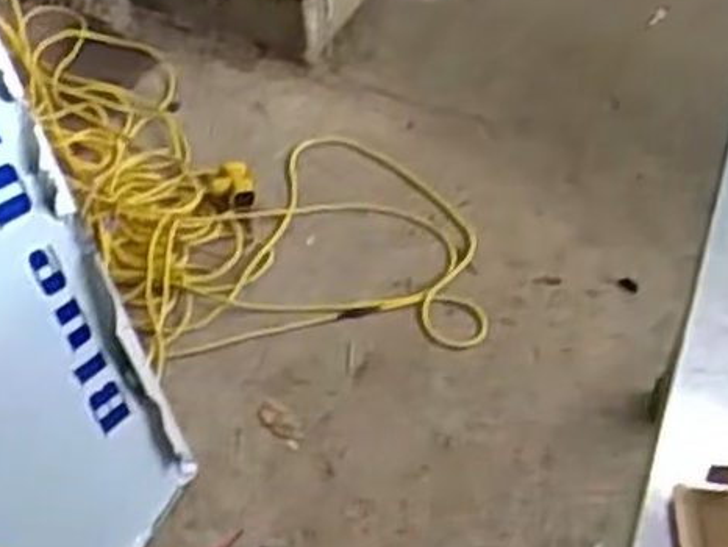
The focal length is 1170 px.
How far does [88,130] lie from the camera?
7.068 feet

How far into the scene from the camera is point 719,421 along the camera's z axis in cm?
77.8

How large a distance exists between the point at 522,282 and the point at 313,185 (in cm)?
43.3

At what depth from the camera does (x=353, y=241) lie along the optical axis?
203.4 centimetres

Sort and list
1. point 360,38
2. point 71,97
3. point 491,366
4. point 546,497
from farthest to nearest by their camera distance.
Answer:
point 360,38, point 71,97, point 491,366, point 546,497

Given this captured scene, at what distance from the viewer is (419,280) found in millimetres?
1982

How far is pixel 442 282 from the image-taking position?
1.964 m

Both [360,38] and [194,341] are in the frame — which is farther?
[360,38]

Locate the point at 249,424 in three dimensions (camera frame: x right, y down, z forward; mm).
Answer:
(-170, 220, 1727)

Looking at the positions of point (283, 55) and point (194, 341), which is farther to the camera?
point (283, 55)

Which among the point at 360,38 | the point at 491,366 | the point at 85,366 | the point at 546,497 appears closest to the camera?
the point at 85,366

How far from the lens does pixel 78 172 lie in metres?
2.037

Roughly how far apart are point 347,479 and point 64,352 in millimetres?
527

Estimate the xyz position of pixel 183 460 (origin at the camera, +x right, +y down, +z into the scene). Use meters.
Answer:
(-0.248, 0.255, 1.609)

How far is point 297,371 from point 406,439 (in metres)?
0.204

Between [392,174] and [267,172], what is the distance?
0.297m

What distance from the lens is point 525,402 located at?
182.0 cm

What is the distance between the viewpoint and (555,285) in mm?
2027

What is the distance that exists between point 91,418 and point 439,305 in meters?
0.688

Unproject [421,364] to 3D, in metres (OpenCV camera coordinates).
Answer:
(0.088, 0.142, 1.862)

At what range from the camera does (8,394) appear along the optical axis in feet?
4.614

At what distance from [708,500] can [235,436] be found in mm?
1085

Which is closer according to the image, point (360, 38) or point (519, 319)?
point (519, 319)
